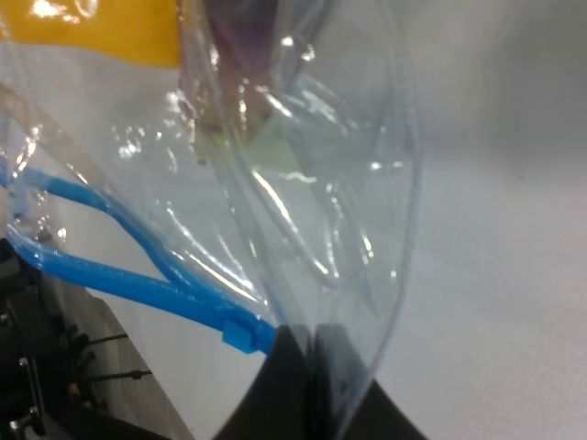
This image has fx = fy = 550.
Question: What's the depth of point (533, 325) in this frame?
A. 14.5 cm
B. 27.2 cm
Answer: A.

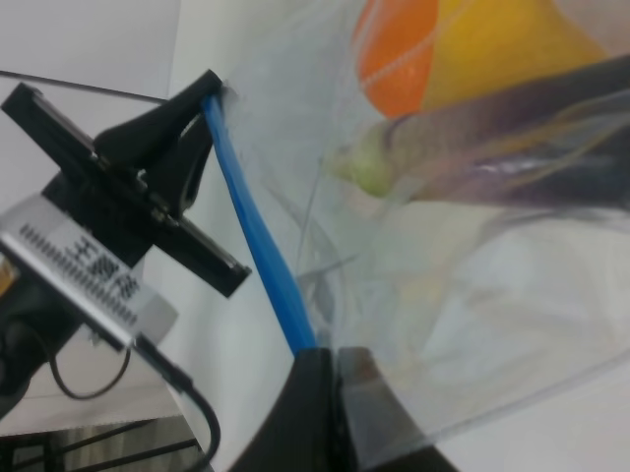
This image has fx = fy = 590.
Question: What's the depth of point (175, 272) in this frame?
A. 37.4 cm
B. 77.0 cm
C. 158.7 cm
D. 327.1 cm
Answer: B.

